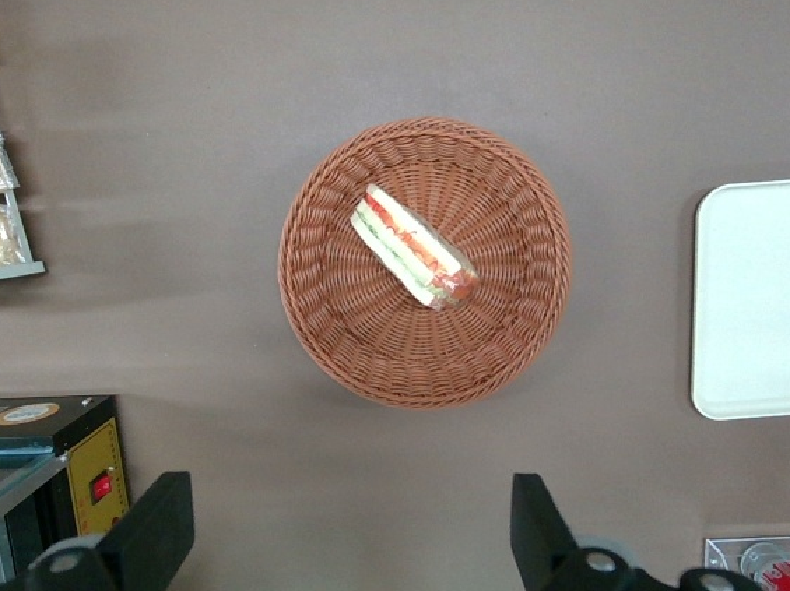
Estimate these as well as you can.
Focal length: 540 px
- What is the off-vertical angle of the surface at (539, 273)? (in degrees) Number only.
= 37
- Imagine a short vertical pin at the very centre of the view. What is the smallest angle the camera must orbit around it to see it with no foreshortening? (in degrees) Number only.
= 80
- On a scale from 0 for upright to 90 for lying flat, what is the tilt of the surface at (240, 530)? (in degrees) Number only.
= 90
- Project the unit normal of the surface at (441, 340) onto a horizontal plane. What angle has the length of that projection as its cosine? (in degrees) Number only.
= 85
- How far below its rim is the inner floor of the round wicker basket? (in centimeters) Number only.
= 4.6
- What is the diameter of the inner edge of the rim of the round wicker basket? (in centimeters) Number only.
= 27.6
